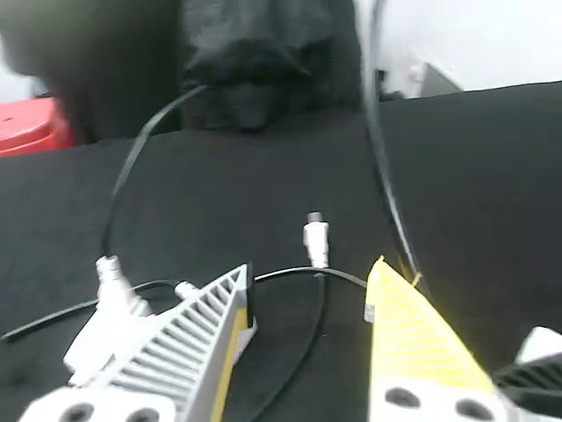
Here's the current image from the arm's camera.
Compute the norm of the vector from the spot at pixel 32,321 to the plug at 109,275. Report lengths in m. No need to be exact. 0.09 m
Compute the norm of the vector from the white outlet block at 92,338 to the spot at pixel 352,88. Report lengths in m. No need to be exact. 0.38 m
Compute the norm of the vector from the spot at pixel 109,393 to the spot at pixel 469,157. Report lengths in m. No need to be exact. 0.40 m
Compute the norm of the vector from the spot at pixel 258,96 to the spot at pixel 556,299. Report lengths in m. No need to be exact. 0.32 m
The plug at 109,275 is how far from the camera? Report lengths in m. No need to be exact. 0.24 m
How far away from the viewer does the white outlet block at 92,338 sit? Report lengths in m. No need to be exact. 0.24 m
